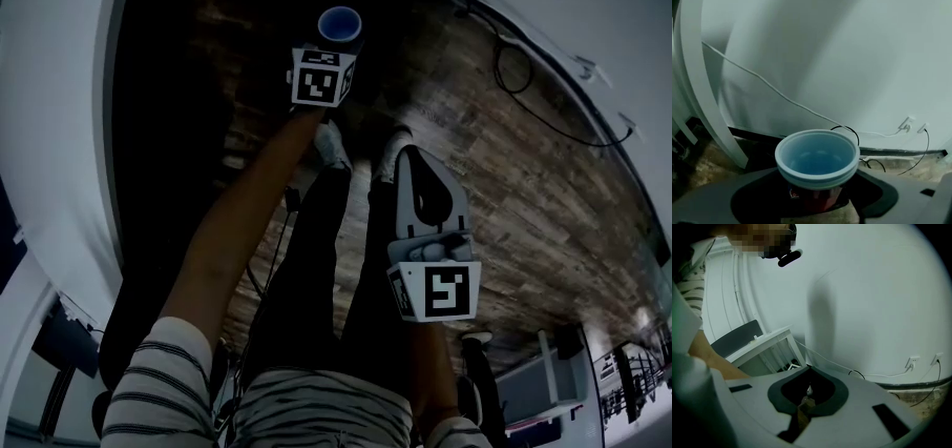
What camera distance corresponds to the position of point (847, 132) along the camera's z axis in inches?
18.10

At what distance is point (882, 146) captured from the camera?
544 millimetres

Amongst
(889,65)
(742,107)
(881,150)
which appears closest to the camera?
(889,65)

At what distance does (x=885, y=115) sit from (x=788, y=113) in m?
0.458

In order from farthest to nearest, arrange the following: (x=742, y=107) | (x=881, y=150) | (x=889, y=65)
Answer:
(x=881, y=150), (x=742, y=107), (x=889, y=65)

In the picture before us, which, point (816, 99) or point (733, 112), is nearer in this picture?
point (816, 99)

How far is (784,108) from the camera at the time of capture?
0.392m

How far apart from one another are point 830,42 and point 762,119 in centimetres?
42.7

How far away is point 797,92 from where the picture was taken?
343mm

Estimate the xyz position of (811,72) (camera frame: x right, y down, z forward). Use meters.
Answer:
(-0.004, -0.129, 0.298)

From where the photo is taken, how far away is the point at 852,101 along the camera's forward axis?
35.2 cm

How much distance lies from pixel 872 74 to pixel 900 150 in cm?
79.3

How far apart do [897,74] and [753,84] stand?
1.777 ft

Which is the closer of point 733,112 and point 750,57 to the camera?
point 750,57

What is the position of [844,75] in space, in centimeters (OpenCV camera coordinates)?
(10.9, -12.5, 29.5)

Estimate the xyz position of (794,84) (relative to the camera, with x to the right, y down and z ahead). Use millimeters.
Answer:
(-62, -97, 324)

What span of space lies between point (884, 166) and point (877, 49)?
31.24 inches

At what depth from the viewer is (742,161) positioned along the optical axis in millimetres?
349

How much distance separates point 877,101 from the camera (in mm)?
342

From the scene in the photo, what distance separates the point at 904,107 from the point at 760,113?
701mm

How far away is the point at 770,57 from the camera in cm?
26.9

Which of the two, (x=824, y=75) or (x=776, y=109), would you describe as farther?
(x=776, y=109)

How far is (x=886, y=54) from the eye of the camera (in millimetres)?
235
